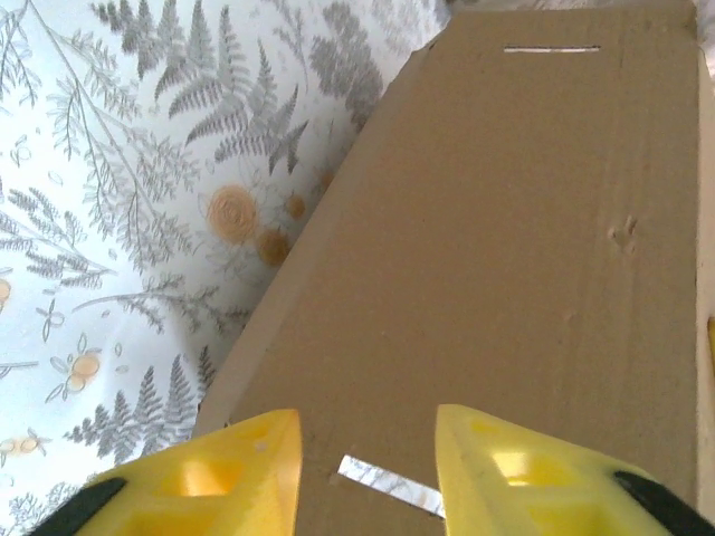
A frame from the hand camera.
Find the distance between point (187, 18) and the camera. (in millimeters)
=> 272 millimeters
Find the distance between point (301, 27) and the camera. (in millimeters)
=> 344 millimeters
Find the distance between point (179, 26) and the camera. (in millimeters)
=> 269 millimeters
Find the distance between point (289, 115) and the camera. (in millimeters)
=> 339 millimeters
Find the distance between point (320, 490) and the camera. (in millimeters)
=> 152 millimeters
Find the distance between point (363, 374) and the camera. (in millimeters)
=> 175 millimeters
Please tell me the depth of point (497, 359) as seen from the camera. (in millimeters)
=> 168 millimeters
